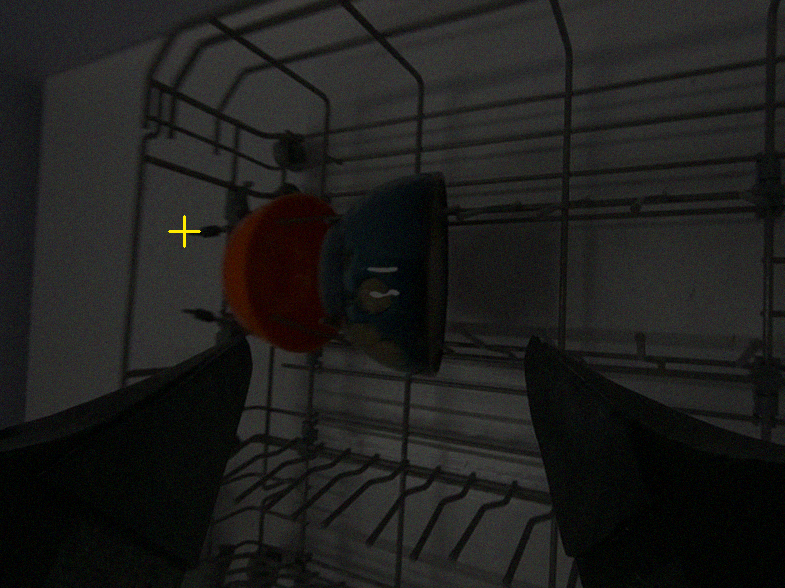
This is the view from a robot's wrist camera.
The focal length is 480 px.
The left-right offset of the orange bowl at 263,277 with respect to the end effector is 9 centimetres to the left.
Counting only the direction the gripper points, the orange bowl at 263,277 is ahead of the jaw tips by 13 centimetres.
